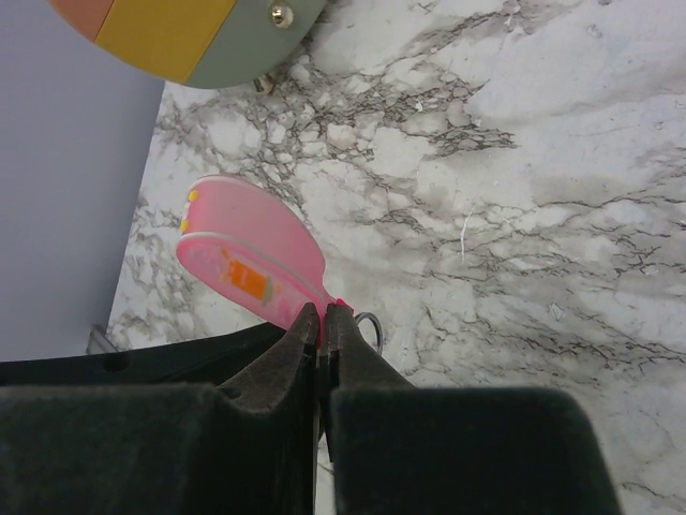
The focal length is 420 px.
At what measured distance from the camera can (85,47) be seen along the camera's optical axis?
58.0 centimetres

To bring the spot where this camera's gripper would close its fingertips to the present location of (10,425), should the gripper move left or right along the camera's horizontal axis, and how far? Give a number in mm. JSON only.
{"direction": "left", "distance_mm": 20}

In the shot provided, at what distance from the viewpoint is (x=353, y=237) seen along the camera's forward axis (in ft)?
1.238

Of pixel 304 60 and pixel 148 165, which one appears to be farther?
pixel 148 165

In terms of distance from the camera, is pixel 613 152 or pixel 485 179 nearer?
pixel 613 152

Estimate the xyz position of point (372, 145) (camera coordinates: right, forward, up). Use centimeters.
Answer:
(2.4, 37.4, 10.1)

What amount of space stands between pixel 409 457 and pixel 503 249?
282 millimetres

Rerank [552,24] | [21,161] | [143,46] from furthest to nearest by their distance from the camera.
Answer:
[21,161] → [143,46] → [552,24]

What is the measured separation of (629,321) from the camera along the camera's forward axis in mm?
243

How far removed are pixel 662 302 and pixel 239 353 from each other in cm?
23.2

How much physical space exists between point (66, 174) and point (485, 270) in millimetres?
607

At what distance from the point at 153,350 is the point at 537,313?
0.231m

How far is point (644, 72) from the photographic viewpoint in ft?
0.823

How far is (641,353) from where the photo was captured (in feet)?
0.781

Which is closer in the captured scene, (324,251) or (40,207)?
(324,251)

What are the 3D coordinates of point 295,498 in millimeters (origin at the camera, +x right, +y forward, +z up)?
(-8, 70, -40)

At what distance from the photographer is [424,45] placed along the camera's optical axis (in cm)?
35.0

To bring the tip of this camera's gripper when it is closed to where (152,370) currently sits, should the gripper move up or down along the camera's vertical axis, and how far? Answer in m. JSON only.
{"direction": "down", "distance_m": 0.020}

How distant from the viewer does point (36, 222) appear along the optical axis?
600 mm

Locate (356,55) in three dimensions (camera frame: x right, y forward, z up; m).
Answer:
(0.011, 0.397, 0.193)

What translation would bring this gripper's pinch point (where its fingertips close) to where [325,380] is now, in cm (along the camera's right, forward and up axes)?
(0.3, -6.3, -0.7)

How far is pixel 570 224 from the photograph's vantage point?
0.879 feet

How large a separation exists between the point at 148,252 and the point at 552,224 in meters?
0.541

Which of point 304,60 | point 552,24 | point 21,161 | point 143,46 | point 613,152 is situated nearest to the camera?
point 613,152

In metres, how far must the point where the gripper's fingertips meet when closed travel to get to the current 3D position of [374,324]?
0.209

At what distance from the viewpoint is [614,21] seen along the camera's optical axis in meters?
0.263

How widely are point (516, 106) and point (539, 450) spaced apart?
31.1 centimetres
